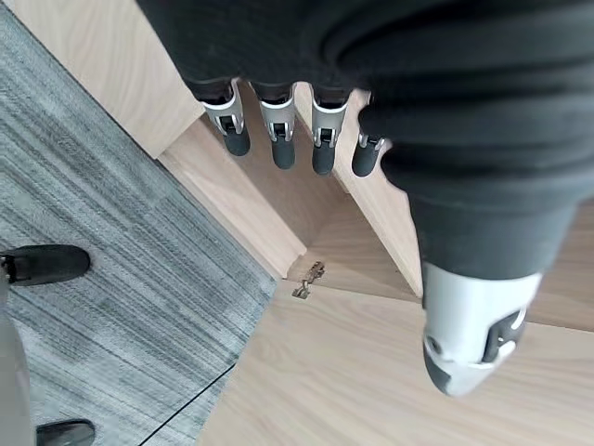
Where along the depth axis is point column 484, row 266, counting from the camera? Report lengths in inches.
2.5 in
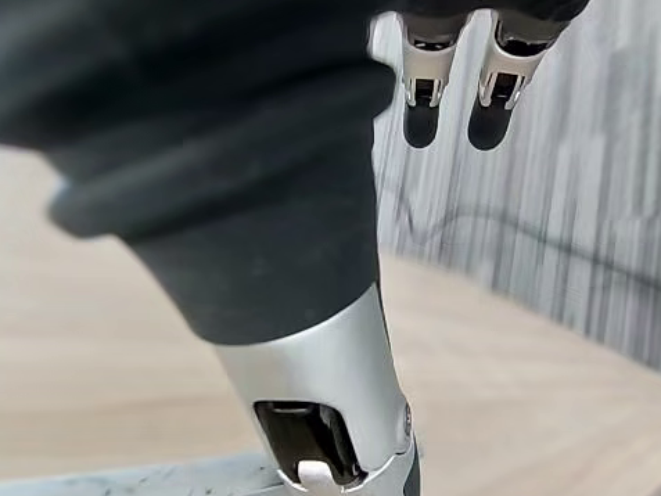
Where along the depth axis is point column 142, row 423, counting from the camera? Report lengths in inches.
4.6 in
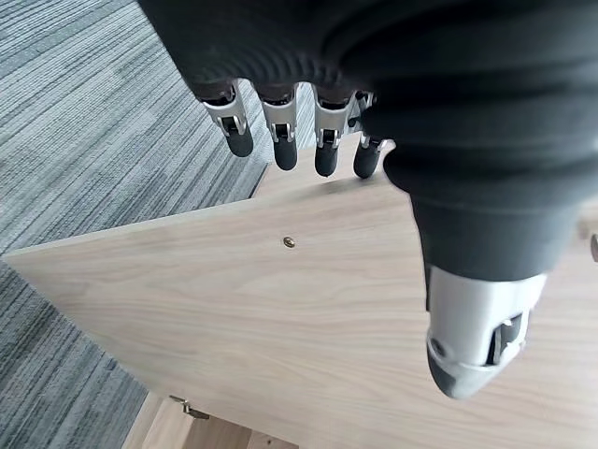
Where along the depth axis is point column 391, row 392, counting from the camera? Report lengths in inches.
11.1 in
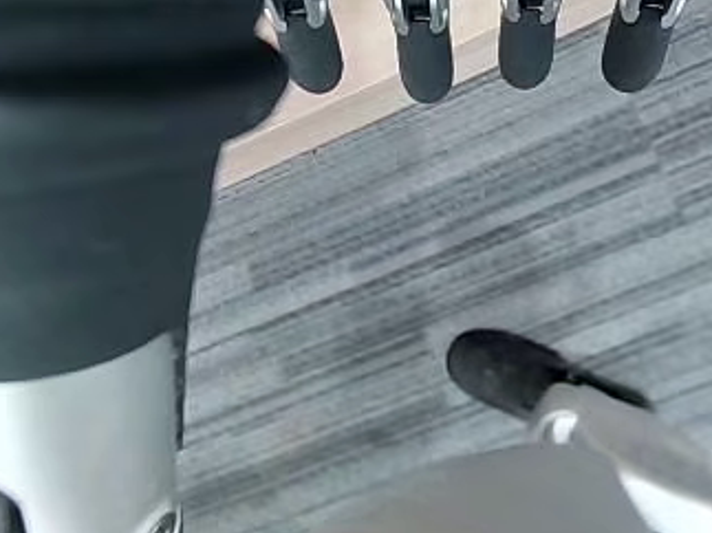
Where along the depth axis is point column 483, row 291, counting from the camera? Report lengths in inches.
25.2 in
